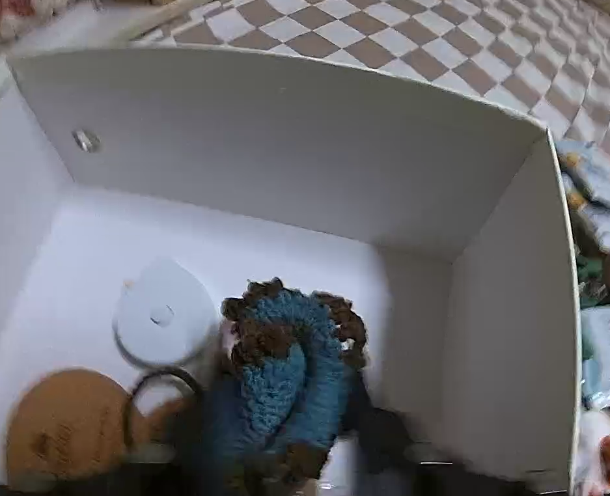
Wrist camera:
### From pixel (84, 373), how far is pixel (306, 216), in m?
0.141

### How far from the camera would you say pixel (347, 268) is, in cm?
21.5

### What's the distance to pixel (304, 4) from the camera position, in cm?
36.0

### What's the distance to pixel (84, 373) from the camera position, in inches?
6.5

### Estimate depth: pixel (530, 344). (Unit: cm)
10.6

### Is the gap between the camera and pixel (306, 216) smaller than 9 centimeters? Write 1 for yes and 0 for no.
0

